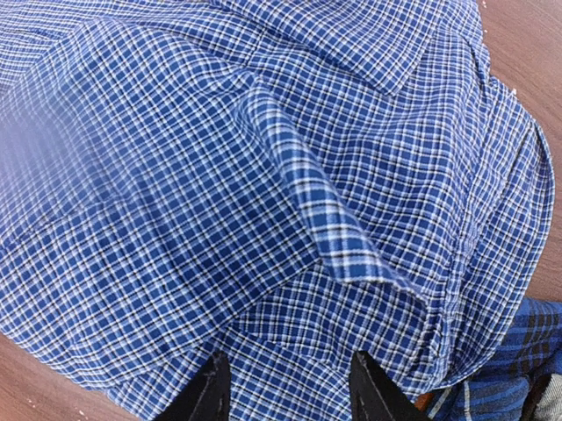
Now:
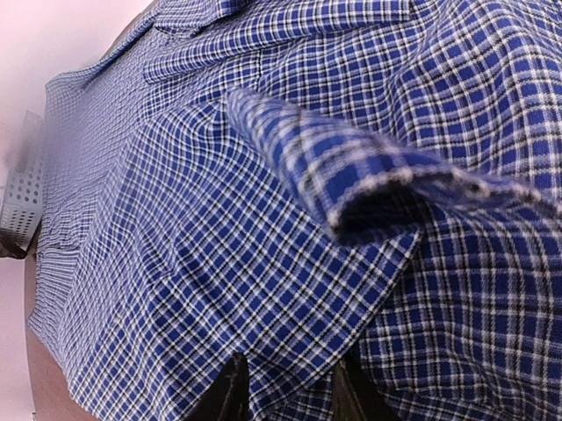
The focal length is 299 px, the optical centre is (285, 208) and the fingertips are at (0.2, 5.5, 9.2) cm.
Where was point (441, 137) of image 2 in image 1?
[365, 197]
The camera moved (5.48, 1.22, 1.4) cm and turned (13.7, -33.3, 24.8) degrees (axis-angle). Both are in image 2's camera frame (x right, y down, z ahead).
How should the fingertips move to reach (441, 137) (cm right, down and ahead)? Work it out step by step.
Same point in image 1: (365, 197)
Lens distortion: too large to triangulate
Depth ≈ 7.8 cm
Right of the camera ≈ 4.6 cm
Down from the camera ≈ -2.1 cm
Offset = (right, down, depth) - fingertips = (4.6, -2.1, 7.8) - (0.2, 5.5, 9.2) = (4.4, -7.6, -1.4) cm
Would closing now pinch that exact spot? no
